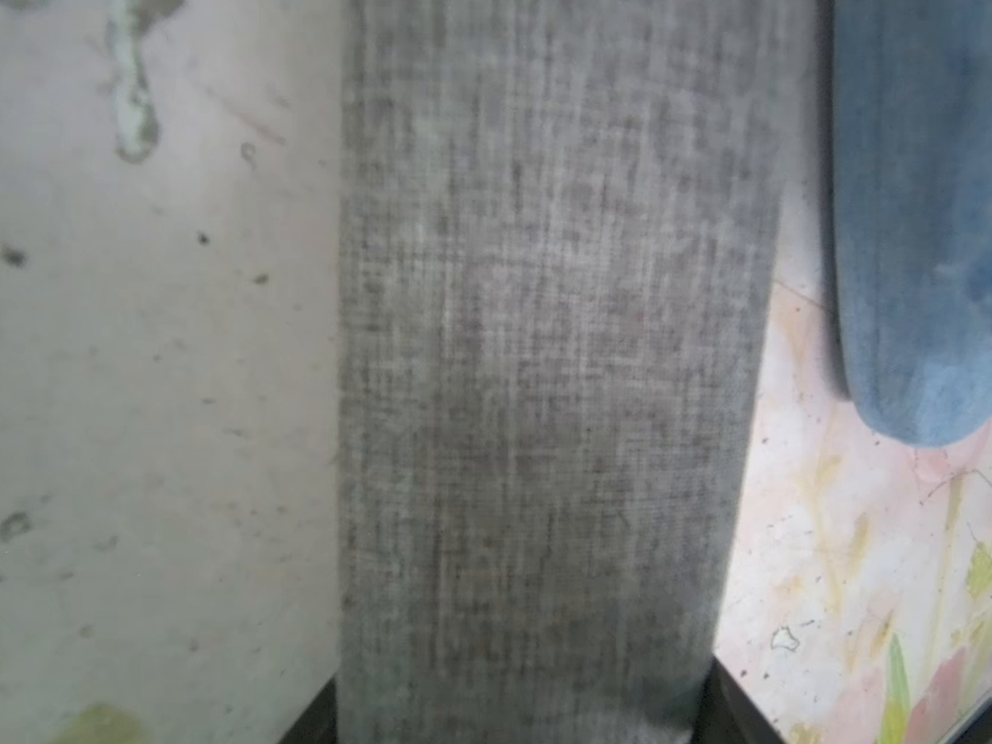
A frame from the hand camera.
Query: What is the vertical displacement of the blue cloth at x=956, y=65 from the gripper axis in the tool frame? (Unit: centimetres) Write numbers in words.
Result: Up by ten centimetres.
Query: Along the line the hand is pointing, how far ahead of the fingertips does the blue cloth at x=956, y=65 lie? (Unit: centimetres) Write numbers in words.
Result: Five centimetres.
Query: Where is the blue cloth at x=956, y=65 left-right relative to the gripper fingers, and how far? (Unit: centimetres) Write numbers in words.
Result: Right by nine centimetres.
